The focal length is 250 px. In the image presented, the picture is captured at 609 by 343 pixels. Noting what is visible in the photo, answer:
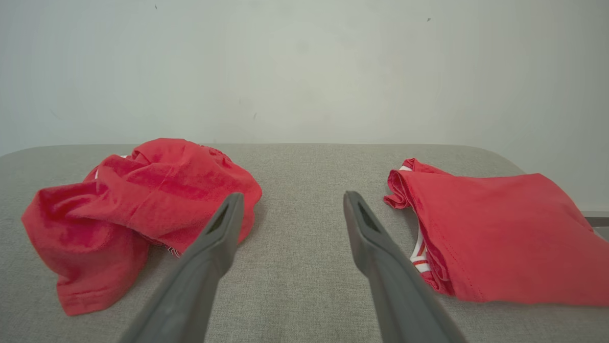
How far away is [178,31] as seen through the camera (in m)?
0.563

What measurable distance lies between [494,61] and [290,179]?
1.733ft

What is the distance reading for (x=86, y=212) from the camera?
18.0 cm

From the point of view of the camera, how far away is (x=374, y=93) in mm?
595

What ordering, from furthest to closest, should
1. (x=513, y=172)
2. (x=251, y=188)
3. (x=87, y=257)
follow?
(x=513, y=172) → (x=251, y=188) → (x=87, y=257)

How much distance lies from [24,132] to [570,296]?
1.183 meters

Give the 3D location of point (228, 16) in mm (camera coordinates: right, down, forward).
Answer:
(-160, -323, 545)

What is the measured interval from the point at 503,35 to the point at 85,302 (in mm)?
782

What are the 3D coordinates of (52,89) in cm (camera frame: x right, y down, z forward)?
(-65.8, -21.6, 64.0)

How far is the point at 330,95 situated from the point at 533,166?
55.8cm

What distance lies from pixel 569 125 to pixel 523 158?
11.9 cm

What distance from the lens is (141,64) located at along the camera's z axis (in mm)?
600

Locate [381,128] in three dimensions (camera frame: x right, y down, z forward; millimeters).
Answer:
(192, -105, 630)

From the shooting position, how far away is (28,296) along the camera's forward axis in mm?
209

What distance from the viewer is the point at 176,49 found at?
580 mm

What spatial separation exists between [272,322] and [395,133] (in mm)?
555

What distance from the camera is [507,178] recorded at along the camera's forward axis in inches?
11.70

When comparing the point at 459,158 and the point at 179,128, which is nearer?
the point at 459,158

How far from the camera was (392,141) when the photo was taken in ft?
2.106

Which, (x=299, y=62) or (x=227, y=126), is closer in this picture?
(x=299, y=62)

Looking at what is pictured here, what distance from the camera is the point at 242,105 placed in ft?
2.063

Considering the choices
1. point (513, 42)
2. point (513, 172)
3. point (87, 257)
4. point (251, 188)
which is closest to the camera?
point (87, 257)

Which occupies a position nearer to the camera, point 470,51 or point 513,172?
point 513,172
